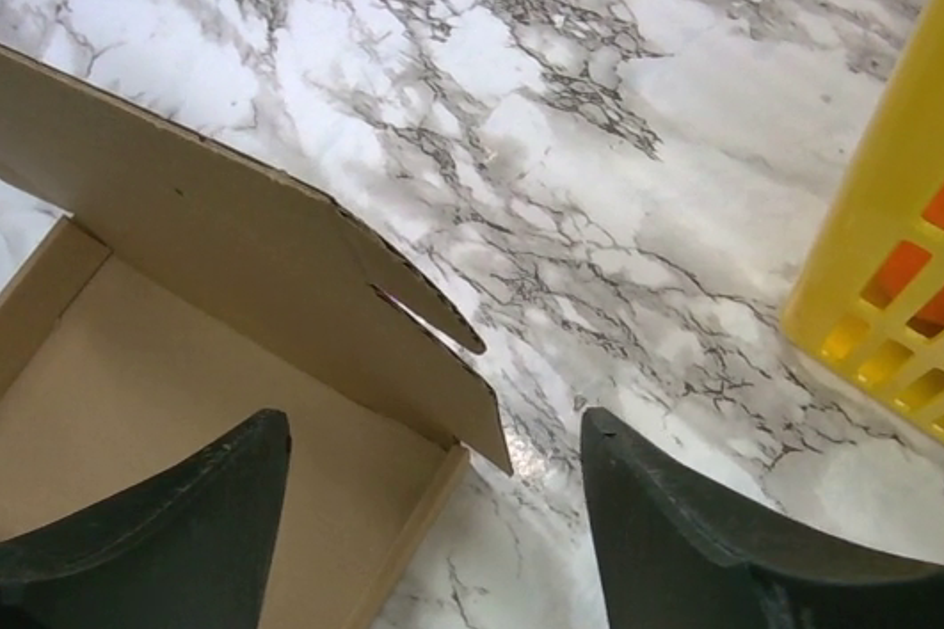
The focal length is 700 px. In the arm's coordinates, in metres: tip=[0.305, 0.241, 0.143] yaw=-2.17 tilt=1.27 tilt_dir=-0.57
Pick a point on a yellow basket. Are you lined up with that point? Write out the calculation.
Yellow basket: pixel (907, 299)
Where the gripper would land, going straight down: (479, 513)
Error right in the picture ≈ 0.126 m
Error up in the picture ≈ 0.041 m
Picture right, in the arm's axes = (cos(yaw), sin(yaw)) = (cos(-2.17), sin(-2.17)) = (-0.564, -0.826)
Picture up, in the arm's axes = (-sin(yaw), cos(yaw)) = (0.826, -0.564)
Move = error right × picture right + error up × picture up = 0.126 × (-0.564, -0.826) + 0.041 × (0.826, -0.564) = (-0.037, -0.127) m
Target = tip + move = (0.305, 0.241) + (-0.037, -0.127) = (0.268, 0.114) m
Length of the move = √((-0.037)² + (-0.127)²) = 0.132 m
Lined up (within 0.02 m)? 0.132 ≥ 0.02, so no
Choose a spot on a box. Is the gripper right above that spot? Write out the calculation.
Box: pixel (219, 340)
Where the gripper would land, going straight down: (479, 513)
Error right in the picture ≈ -0.112 m
Error up in the picture ≈ 0.077 m
Picture right, in the arm's axes = (cos(yaw), sin(yaw)) = (cos(-2.17), sin(-2.17)) = (-0.564, -0.826)
Picture up, in the arm's axes = (-sin(yaw), cos(yaw)) = (0.826, -0.564)
Move = error right × picture right + error up × picture up = -0.112 × (-0.564, -0.826) + 0.077 × (0.826, -0.564) = (0.127, 0.049) m
Target = tip + move = (0.305, 0.241) + (0.127, 0.049) = (0.432, 0.290) m
Length of the move = √(0.127² + 0.049²) = 0.136 m
Lined up (within 0.02 m)? 0.136 ≥ 0.02, so no
